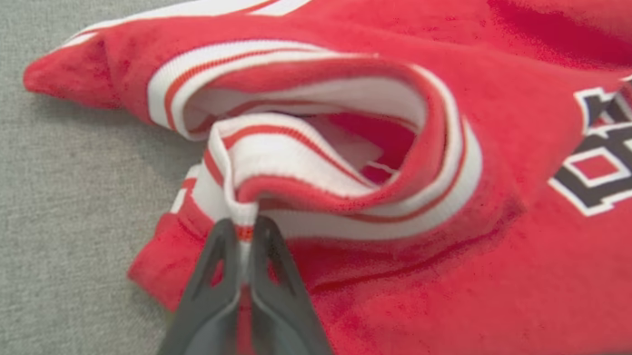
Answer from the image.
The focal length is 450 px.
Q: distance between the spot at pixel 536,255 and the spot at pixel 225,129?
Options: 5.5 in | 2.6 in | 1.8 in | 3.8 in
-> 3.8 in
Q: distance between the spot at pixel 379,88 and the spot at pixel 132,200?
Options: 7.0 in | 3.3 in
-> 3.3 in
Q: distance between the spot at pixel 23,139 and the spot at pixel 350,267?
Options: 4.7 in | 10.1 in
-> 4.7 in
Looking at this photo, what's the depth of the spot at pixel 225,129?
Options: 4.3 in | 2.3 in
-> 4.3 in
